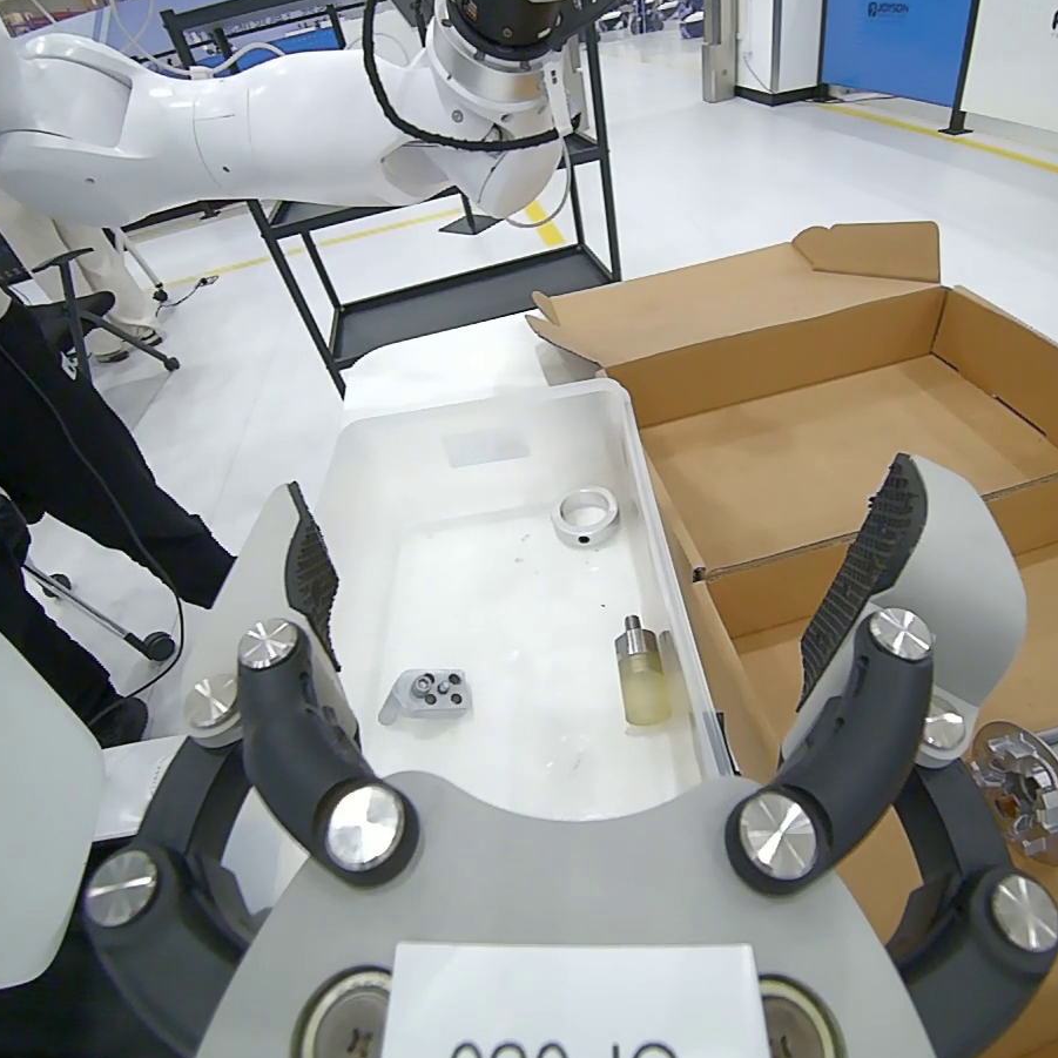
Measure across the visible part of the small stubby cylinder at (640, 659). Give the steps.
Real span: about 6.0 cm
Endpoints: (634, 616), (650, 727)
Span in pixels = sqrt((650 - 634)^2 + (727 - 616)^2) = 112 px
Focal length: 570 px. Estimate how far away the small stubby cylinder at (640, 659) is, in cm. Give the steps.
Depth = focal length * real span / span in pixels = 570 * 6.0 / 112 = 30.5 cm
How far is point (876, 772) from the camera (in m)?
0.06
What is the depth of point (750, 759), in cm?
24.7
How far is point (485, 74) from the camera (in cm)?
30.1
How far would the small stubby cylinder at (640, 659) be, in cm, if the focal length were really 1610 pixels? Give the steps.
Depth = focal length * real span / span in pixels = 1610 * 6.0 / 112 = 86.2 cm
